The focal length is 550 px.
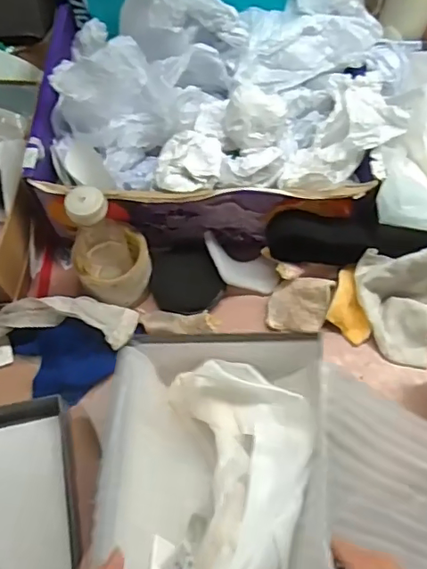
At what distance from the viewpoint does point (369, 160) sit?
23.90 inches

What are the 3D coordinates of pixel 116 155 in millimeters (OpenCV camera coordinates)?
(-114, -152, 643)

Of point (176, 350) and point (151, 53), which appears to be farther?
point (151, 53)

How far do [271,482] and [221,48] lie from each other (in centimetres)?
54.3

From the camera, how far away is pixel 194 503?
1.660 ft

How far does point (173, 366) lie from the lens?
0.536 meters

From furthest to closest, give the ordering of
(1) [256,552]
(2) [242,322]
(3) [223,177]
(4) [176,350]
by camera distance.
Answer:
(2) [242,322]
(3) [223,177]
(4) [176,350]
(1) [256,552]

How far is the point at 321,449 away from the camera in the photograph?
43.2cm

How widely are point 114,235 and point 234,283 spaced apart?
15.9 cm

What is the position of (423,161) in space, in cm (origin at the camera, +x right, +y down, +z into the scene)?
(25.6, -15.0, 67.0)

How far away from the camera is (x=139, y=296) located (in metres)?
0.676

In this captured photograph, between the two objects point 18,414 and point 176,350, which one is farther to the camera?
point 18,414

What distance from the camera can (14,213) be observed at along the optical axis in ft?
2.095

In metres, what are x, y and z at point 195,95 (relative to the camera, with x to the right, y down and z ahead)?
(-0.020, -0.208, 0.601)

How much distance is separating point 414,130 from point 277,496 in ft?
1.448

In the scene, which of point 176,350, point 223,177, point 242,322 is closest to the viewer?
point 176,350

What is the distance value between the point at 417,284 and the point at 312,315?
128mm

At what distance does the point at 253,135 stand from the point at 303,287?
0.618 ft

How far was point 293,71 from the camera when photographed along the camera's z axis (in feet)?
2.135

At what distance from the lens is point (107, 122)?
0.666 metres

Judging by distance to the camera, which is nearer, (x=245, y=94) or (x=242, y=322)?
(x=245, y=94)

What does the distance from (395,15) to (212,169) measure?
0.375m

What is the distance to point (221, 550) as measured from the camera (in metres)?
0.405
